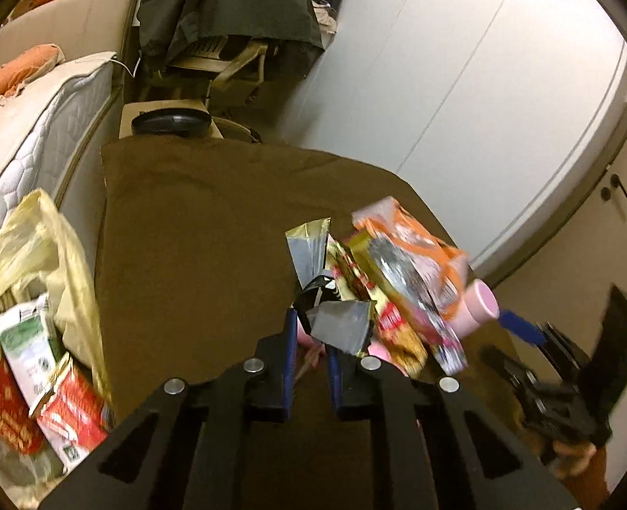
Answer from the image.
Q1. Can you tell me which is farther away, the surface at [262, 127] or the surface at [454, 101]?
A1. The surface at [262, 127].

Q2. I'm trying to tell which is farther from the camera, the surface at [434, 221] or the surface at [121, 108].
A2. The surface at [121, 108].

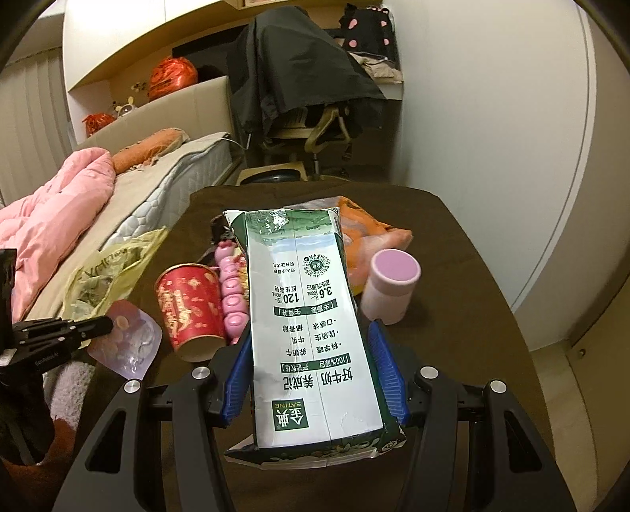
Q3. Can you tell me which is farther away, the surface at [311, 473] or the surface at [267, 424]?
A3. The surface at [311, 473].

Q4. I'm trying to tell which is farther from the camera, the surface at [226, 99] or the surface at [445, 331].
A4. The surface at [226, 99].

